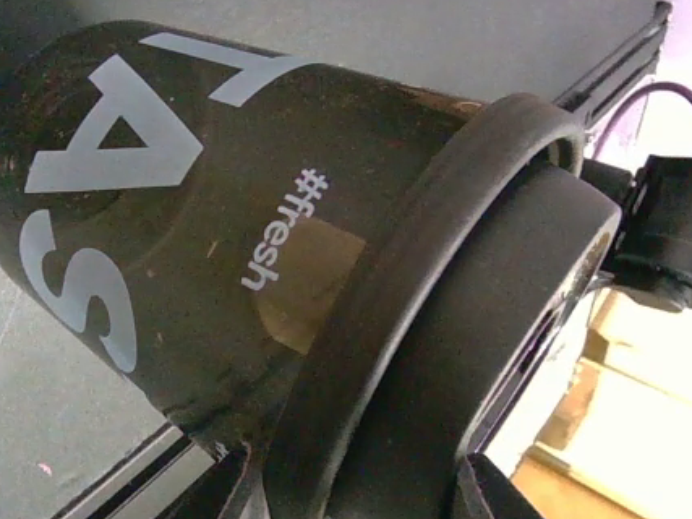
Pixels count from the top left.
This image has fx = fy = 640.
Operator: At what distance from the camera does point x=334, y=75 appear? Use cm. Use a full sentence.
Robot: Along the camera's viewing axis, point x=334, y=75 is 10.8 cm out.
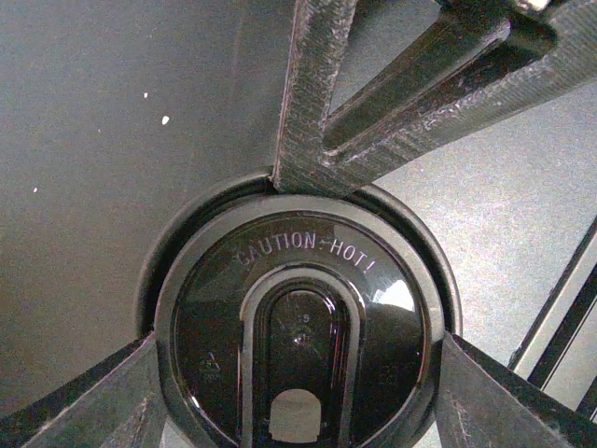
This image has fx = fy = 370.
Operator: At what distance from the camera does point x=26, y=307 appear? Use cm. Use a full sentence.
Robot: Along the camera's viewing axis, point x=26, y=307 is 19.2 cm out.
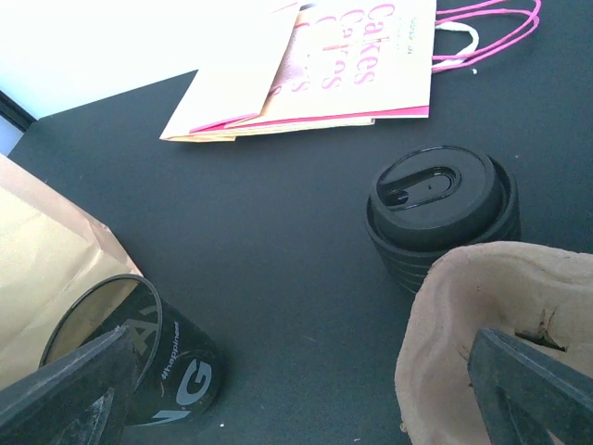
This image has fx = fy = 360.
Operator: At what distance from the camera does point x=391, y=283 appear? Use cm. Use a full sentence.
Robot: Along the camera's viewing axis, point x=391, y=283 is 25.8 cm out.
